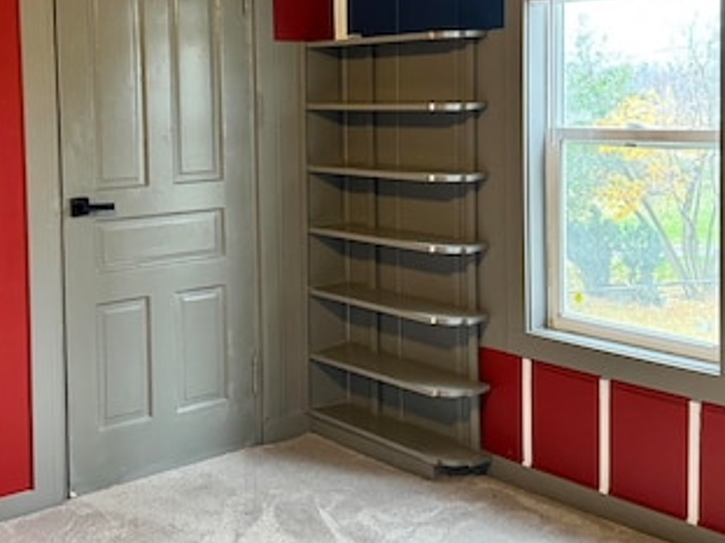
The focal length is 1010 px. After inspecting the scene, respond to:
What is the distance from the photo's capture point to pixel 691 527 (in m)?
3.24

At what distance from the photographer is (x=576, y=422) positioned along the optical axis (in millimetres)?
3520

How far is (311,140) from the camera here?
4.18 meters

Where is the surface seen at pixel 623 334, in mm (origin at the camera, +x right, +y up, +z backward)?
(848, -197, -3401)

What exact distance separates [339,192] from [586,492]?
156 cm

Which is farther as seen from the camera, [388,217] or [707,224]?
[388,217]

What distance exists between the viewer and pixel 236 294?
4.06m

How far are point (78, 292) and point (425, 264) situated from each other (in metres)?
1.32

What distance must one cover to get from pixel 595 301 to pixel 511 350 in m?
0.37

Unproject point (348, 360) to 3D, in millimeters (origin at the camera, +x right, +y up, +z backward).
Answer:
(-61, -353, -4170)

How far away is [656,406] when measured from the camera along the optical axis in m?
3.28

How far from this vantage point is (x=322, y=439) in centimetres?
427

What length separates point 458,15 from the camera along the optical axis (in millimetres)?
3669

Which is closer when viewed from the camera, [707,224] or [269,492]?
[707,224]

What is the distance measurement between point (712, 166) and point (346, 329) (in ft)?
5.90

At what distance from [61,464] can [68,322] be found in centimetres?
50

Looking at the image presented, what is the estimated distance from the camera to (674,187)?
3.19m

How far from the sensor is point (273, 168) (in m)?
4.09

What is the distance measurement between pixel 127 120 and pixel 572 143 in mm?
1591

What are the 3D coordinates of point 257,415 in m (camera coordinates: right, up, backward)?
(-0.43, -0.58, -4.18)
